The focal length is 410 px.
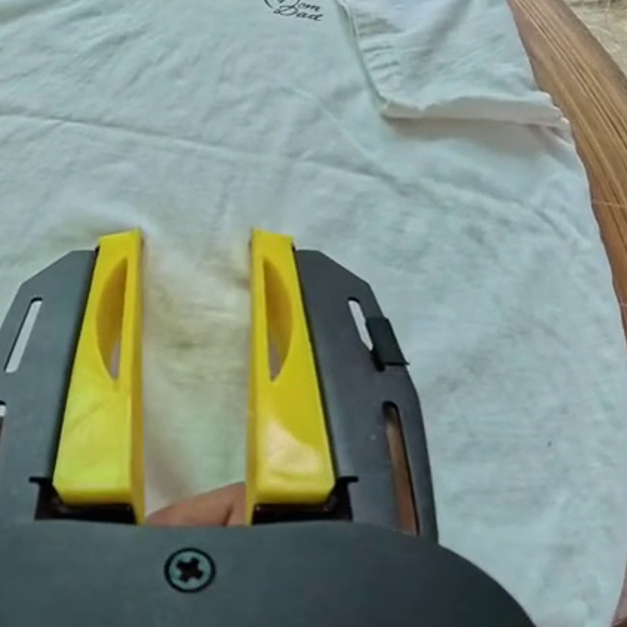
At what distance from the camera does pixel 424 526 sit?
0.067m

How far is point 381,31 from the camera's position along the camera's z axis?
27.2cm

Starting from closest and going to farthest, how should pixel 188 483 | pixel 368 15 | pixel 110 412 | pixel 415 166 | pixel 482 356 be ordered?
pixel 110 412, pixel 188 483, pixel 482 356, pixel 415 166, pixel 368 15

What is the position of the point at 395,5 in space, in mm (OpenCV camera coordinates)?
(87, -257, 298)

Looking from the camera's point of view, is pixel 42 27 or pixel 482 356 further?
pixel 42 27

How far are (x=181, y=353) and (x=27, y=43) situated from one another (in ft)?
0.949

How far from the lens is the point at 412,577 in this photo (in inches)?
2.08

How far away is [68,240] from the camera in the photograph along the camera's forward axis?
0.169 meters

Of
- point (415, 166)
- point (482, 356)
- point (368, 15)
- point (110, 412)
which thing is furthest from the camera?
point (368, 15)

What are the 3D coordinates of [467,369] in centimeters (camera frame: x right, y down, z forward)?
(6.8, 2.5, 17.9)

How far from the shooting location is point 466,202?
0.710 feet

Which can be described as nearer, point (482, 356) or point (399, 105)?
point (482, 356)

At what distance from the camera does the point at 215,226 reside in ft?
0.613

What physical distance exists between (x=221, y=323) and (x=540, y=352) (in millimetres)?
148

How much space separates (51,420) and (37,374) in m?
0.011

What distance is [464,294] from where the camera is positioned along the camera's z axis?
0.636 feet

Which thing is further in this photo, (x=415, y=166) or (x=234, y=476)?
(x=415, y=166)

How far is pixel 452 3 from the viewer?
0.287 metres

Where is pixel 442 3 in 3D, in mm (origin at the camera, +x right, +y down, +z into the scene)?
(128, -252, 291)

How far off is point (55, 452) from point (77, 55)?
29.3cm

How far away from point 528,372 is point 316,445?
14.8cm

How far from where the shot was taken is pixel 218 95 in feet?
0.734
